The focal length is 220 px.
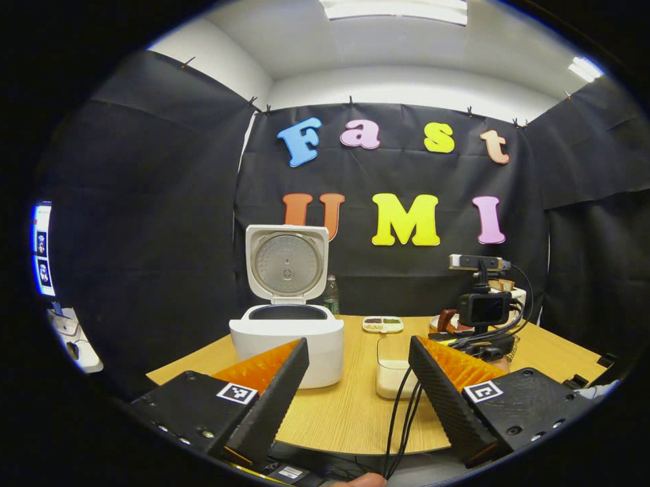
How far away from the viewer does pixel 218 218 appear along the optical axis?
0.978 m

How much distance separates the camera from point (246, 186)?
3.590ft

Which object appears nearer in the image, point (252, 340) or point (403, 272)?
point (252, 340)

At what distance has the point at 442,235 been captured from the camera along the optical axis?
3.012 feet

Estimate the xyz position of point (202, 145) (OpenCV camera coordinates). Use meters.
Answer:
(-0.644, -0.545, 0.846)

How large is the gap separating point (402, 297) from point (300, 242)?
62.0cm

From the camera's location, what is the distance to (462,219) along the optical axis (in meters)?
0.891

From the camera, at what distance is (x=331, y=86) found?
1.200 m

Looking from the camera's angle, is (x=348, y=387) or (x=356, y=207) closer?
(x=348, y=387)

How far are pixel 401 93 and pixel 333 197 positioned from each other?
1.021 metres

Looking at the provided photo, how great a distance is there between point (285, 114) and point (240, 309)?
1.327 metres

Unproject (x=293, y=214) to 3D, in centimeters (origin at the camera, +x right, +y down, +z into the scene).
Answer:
(-15.9, -16.4, 105.5)

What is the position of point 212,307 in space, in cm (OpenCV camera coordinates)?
(-55.7, 33.8, 90.5)

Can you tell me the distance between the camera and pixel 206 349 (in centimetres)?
49.3

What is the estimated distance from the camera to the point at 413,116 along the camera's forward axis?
3.242 feet

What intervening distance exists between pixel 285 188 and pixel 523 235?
126.7 centimetres

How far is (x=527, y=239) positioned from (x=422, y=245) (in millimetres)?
582

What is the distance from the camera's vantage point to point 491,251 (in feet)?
2.692

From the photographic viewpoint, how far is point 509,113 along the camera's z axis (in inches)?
34.26

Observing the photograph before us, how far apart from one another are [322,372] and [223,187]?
102.6 cm

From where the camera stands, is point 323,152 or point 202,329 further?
point 323,152
